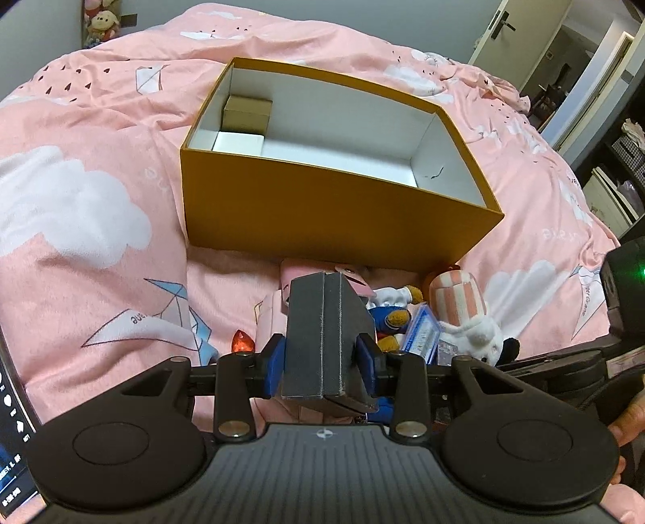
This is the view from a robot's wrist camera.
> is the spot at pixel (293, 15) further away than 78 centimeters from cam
Yes.
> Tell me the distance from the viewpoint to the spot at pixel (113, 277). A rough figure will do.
15 centimeters.
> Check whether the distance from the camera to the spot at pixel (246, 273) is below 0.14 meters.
No.
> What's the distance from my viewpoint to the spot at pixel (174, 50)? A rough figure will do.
40 centimeters.
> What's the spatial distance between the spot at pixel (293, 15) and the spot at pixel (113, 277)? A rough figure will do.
200 centimeters.
